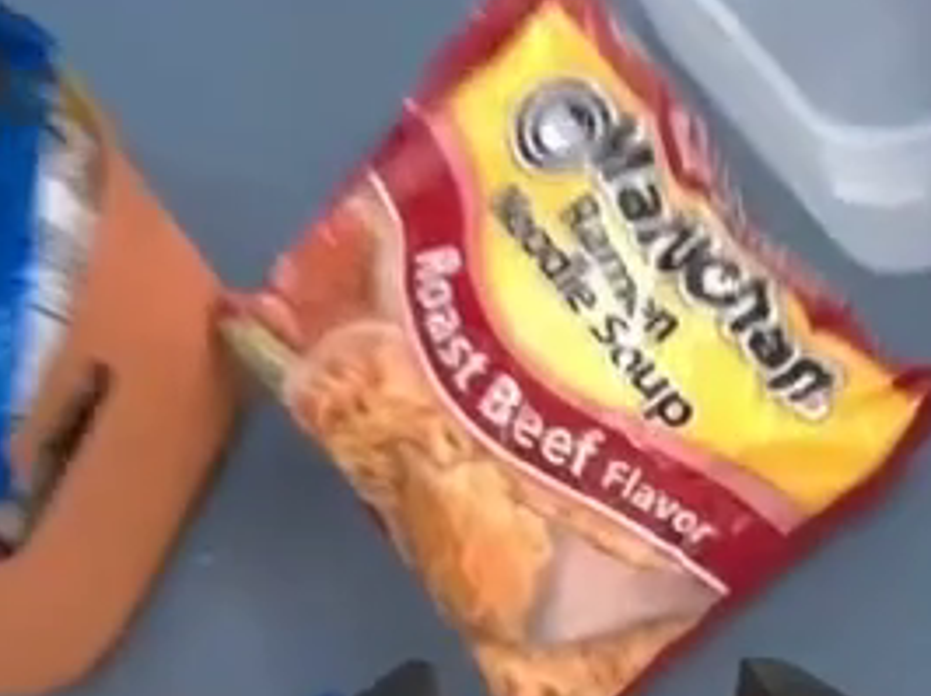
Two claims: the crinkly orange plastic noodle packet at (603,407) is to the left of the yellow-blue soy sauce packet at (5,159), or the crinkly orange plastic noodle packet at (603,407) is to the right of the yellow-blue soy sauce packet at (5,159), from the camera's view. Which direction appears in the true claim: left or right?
right
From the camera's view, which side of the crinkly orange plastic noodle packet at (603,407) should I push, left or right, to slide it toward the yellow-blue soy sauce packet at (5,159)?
right
